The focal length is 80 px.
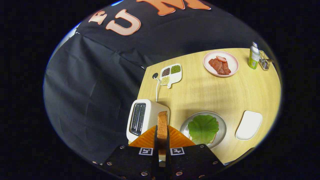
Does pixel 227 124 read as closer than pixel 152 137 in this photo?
No

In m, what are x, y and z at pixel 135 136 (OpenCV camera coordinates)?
(-0.094, 0.172, 0.238)

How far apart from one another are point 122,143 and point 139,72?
1064mm

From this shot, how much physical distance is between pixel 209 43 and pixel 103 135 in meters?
1.384

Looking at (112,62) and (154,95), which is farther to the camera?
(112,62)

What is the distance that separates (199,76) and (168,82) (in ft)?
0.600

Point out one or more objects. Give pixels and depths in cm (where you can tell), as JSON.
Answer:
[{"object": "green bottle", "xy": [254, 56]}, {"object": "green leaf", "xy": [203, 128], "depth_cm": 25.9}, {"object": "empty white tray", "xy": [249, 125]}, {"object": "round grey plate", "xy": [221, 125], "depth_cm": 23.2}, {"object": "white toaster", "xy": [145, 117], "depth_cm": 25.9}, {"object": "small metal holder", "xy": [264, 62]}]

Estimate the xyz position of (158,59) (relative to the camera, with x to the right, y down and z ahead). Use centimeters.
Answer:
(-4.3, -42.8, 84.6)

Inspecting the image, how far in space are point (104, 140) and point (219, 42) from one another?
58.33 inches

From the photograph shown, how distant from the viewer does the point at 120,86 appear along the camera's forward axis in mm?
896

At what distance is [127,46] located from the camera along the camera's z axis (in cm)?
66.2

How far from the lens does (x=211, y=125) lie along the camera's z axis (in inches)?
9.78

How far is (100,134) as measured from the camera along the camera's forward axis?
57.1 cm

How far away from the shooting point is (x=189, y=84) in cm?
41.8

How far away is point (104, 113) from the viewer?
0.697m

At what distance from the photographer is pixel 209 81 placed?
355mm

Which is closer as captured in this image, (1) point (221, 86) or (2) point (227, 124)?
(2) point (227, 124)

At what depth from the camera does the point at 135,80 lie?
978 mm
